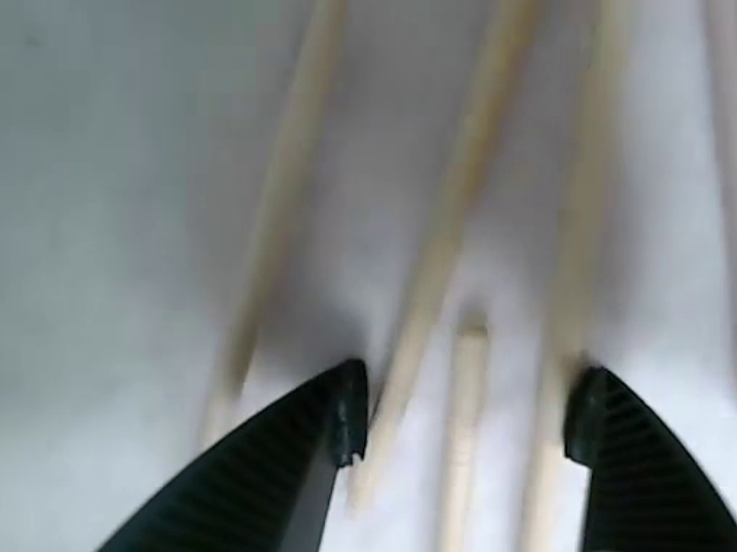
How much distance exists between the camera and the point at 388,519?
0.128 m

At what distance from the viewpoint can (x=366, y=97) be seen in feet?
0.341

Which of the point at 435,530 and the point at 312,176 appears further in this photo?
the point at 435,530

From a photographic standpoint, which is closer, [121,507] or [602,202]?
[602,202]

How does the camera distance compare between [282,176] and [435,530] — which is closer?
[282,176]

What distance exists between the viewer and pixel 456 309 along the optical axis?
0.114m

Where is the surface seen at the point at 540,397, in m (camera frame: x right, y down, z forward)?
(0.032, 0.023, 0.119)

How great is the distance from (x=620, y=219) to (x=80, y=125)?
3.48 inches

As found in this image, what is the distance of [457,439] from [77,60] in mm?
90

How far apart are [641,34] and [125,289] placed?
9.3cm

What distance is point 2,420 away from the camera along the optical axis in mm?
123

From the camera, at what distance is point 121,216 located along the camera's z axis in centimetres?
11.1

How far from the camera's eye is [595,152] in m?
0.105

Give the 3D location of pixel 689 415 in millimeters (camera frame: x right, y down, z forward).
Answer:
(61, 26, 119)

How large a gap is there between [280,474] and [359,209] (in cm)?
4.4

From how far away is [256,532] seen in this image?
87 millimetres

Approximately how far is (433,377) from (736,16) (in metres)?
0.076

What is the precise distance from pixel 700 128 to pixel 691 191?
0.010 m

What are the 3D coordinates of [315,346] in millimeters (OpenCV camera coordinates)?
(-9, 13, 117)

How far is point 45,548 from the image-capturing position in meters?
0.132

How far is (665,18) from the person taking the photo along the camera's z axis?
99 mm
